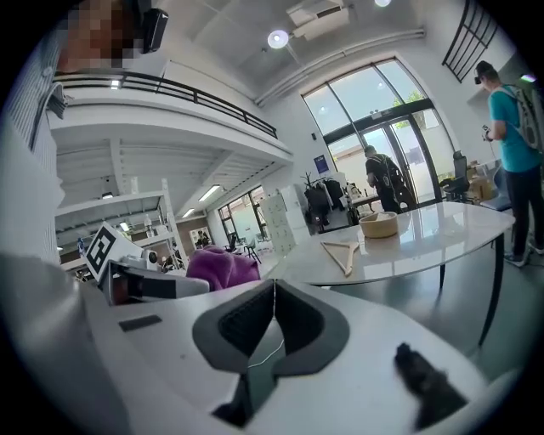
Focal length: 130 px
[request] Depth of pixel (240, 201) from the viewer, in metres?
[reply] Roughly 5.266 metres from the viewpoint.
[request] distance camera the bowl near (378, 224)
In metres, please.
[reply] Estimated at 0.531 metres.
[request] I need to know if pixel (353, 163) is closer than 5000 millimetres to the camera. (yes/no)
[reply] Yes
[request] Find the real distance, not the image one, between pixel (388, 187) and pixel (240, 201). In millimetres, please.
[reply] It's about 4916 millimetres.
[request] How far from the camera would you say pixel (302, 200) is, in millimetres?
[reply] 3494 millimetres or so.
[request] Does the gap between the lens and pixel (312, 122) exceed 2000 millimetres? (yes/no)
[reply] Yes
